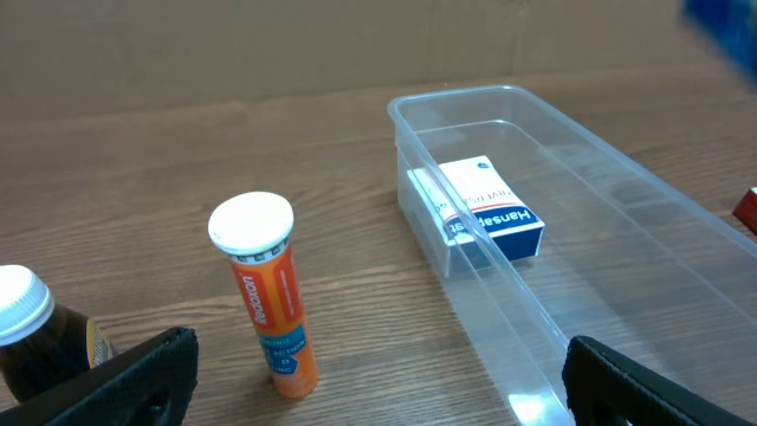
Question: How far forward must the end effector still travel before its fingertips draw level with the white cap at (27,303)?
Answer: 5.6 cm

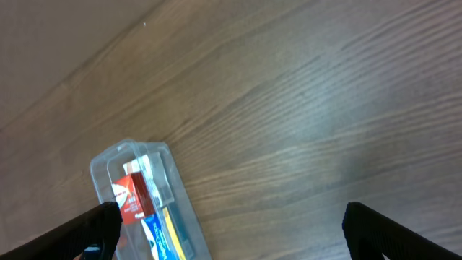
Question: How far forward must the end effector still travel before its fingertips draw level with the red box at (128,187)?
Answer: 28.7 cm

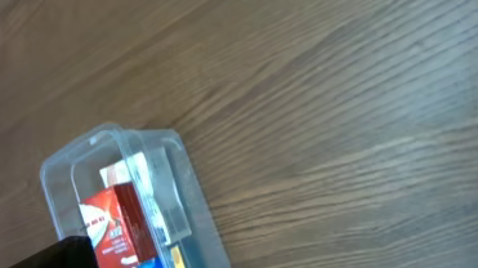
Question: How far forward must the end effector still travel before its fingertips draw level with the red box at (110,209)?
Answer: 28.6 cm

